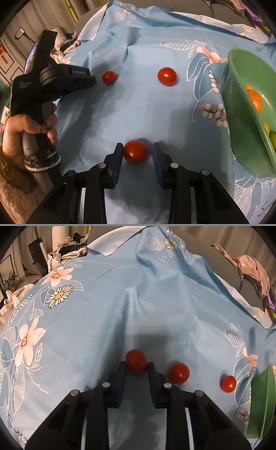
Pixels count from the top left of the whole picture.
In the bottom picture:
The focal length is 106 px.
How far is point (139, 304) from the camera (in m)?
0.144
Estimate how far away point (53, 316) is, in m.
0.136
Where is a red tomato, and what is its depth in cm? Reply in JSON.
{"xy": [136, 361], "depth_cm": 11.4}
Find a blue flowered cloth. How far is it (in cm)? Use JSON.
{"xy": [120, 303], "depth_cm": 13.4}
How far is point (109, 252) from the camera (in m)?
0.315
